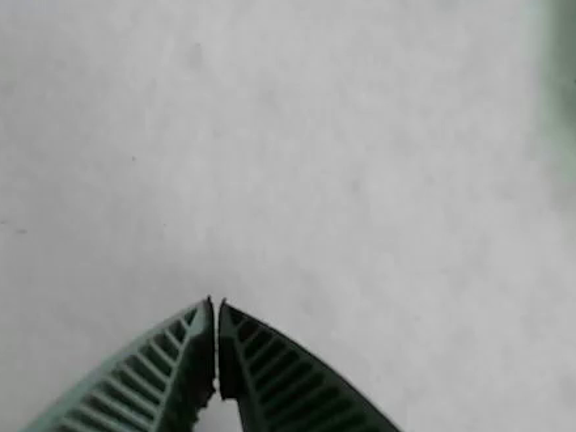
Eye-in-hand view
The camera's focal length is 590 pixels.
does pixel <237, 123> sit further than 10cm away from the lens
Yep

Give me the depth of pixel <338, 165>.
Roughly 16.9cm

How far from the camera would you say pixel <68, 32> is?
Roughly 18.3cm

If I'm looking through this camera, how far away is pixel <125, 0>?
Roughly 18.2cm

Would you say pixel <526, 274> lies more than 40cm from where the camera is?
Nope

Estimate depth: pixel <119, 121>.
Roughly 17.7cm

